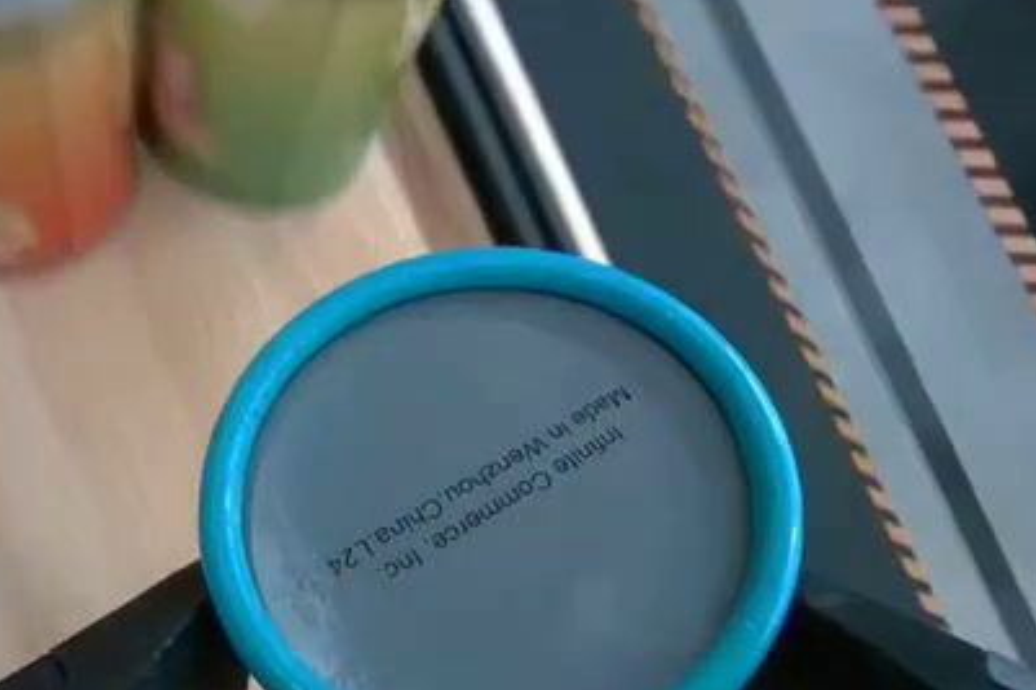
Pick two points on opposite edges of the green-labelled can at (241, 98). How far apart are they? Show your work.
Actual size ≈ 5.6 cm
Edges: (151, 98), (391, 98)
Size in the image = 391 − 151 = 240 px
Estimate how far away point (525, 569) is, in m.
0.085
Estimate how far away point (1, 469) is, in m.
0.202
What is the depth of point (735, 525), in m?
0.086
